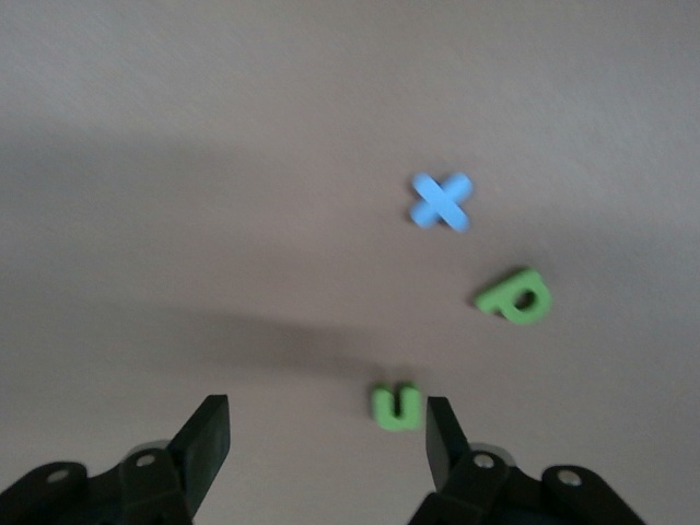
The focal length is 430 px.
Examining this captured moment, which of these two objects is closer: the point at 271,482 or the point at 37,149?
the point at 37,149

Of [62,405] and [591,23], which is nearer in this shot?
[591,23]

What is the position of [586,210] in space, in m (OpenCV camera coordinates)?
(0.109, -0.027, 0.197)

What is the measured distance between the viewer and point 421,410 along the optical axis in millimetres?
222

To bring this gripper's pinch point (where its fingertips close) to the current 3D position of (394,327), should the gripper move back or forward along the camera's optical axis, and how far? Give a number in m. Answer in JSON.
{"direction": "forward", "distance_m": 0.047}

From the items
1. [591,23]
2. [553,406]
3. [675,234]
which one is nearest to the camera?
[591,23]

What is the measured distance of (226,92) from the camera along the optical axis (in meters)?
0.18

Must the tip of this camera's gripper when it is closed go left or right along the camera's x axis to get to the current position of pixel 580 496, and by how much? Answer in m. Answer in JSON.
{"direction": "right", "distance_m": 0.062}

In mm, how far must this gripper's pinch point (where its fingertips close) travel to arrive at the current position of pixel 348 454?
76

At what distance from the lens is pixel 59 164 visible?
7.44 inches

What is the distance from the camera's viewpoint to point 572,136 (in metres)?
0.19

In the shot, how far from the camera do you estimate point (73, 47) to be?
17.7 centimetres

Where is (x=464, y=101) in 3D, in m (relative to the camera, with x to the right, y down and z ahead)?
(0.048, -0.073, 0.185)

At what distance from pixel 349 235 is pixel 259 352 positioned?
0.07 m

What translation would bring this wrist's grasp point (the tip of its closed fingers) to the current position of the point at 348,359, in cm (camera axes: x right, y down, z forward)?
(0.8, -1.6, 5.0)

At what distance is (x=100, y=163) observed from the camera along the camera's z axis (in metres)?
0.19

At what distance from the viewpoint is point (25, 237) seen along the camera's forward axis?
197 mm

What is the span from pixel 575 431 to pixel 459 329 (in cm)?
8.9

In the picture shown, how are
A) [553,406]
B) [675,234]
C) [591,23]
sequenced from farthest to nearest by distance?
1. [553,406]
2. [675,234]
3. [591,23]

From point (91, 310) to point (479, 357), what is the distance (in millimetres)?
194

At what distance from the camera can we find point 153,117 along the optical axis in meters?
0.18

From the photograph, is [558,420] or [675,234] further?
[558,420]

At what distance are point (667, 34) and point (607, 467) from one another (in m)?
0.22

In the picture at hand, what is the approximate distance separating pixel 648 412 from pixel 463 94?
19.2 cm

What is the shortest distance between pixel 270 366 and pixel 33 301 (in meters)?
0.12

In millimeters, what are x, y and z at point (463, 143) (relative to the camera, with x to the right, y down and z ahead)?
(49, -55, 189)

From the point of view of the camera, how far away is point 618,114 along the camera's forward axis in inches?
7.34
